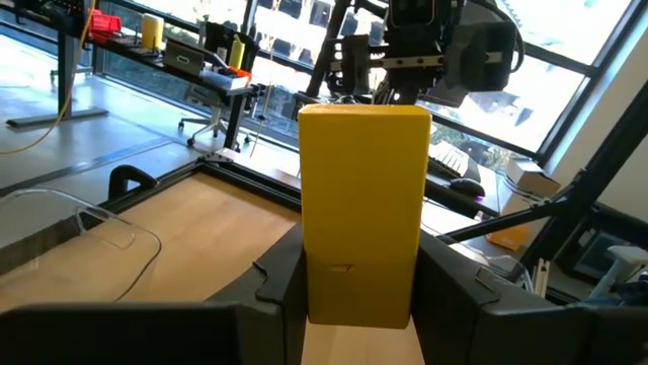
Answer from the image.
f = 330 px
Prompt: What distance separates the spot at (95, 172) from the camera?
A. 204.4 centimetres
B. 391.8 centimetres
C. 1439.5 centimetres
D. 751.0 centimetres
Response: A

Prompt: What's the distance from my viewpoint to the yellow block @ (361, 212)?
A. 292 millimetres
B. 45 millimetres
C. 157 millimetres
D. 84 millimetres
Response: D

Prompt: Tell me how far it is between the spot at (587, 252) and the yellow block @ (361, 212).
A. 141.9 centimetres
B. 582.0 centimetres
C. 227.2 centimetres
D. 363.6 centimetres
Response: D

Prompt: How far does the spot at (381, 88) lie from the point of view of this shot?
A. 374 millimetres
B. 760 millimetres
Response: A

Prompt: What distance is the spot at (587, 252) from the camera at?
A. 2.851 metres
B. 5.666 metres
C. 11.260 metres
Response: A

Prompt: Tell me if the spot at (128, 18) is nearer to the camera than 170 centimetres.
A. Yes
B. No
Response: B

